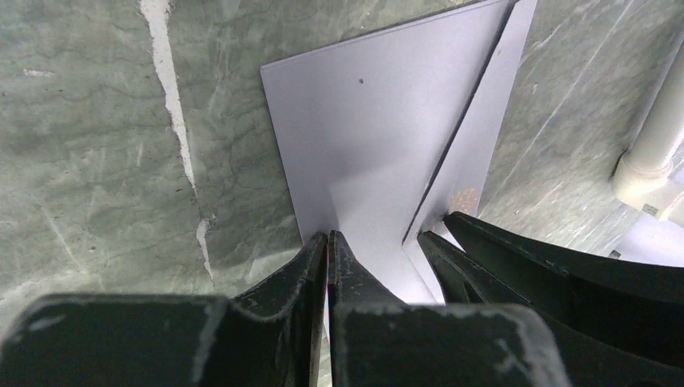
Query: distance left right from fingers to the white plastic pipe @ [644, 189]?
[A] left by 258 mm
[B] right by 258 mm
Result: [B]
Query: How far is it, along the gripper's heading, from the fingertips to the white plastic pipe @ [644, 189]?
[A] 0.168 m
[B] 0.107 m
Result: [B]
